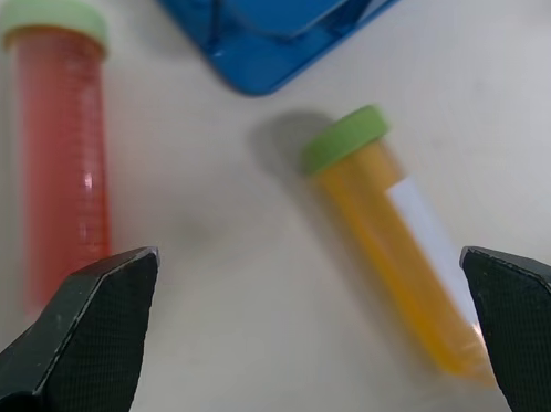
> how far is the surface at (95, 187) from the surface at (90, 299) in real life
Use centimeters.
Straight-line distance, the surface at (90, 299) to the surface at (95, 187): 8.4 cm.
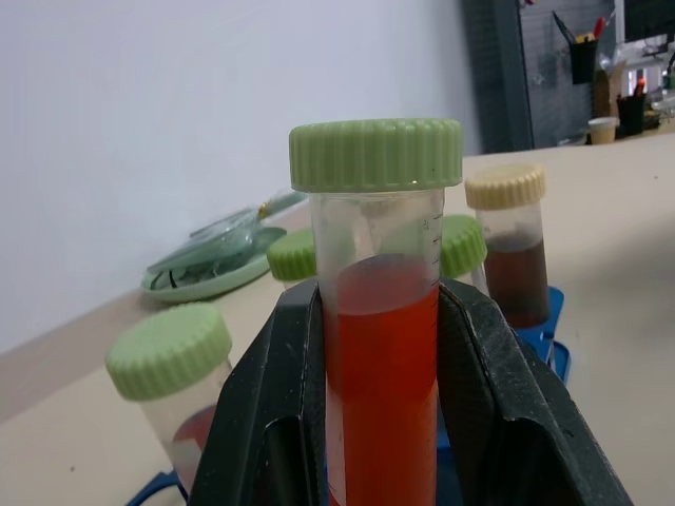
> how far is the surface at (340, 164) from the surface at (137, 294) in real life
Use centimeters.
Straight-line distance, the surface at (137, 294) to the surface at (340, 164): 57.2 cm.
